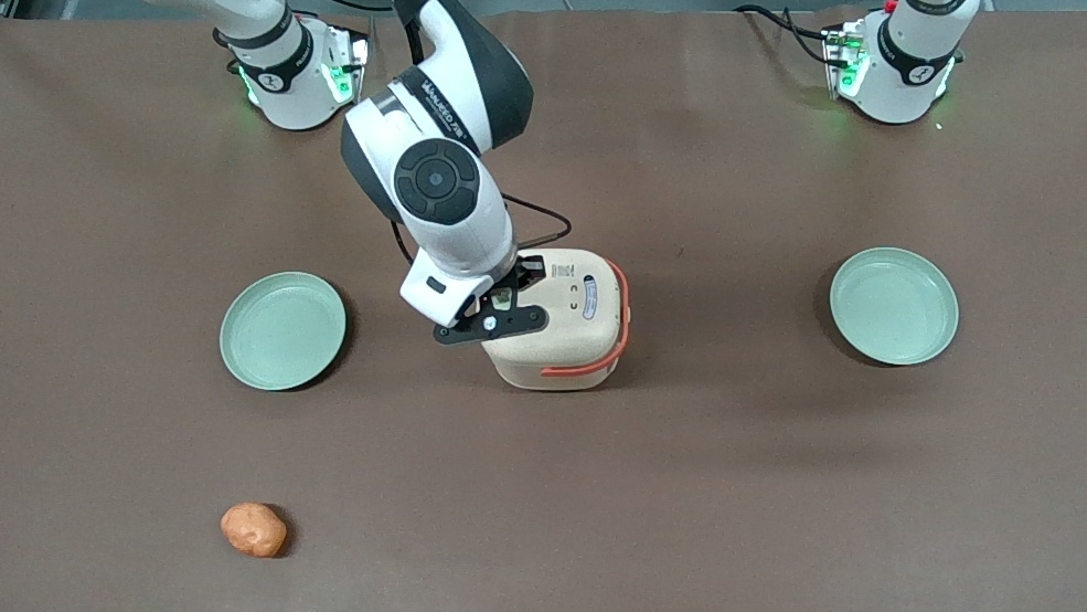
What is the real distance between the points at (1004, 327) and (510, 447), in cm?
79.4
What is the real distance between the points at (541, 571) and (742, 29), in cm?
102.6
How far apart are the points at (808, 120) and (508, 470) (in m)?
0.80
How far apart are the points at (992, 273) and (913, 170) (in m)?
0.22
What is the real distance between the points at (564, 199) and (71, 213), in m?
0.84
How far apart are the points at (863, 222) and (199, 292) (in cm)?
110.4
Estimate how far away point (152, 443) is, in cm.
110.0
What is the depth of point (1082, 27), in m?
1.36
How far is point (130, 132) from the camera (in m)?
1.30
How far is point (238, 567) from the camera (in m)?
1.03
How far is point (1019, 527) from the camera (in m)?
1.03
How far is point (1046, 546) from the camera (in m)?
1.02
